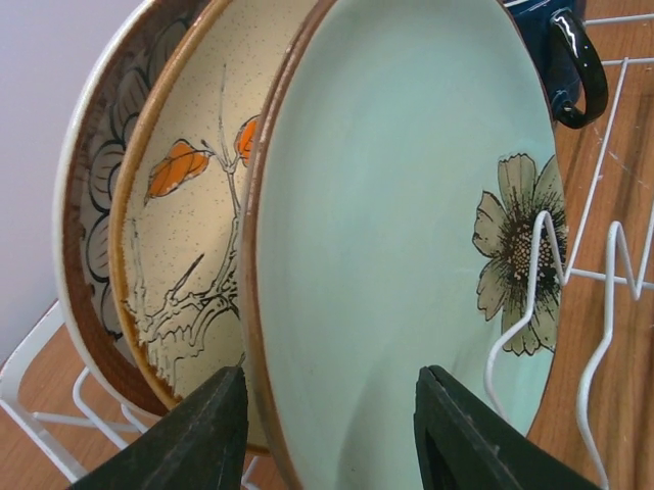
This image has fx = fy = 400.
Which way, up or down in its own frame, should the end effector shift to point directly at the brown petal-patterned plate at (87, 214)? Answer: Up.
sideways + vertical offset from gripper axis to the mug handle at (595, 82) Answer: 0.154 m to the right / 0.062 m up.
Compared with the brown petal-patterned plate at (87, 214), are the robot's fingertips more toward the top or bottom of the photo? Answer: Bottom.
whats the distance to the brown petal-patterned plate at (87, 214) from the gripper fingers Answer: 0.088 m.
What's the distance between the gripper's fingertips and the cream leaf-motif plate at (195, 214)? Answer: 0.076 m.
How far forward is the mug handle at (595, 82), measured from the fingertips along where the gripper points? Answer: 0.178 m.
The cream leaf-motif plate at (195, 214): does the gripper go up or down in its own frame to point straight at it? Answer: Up.
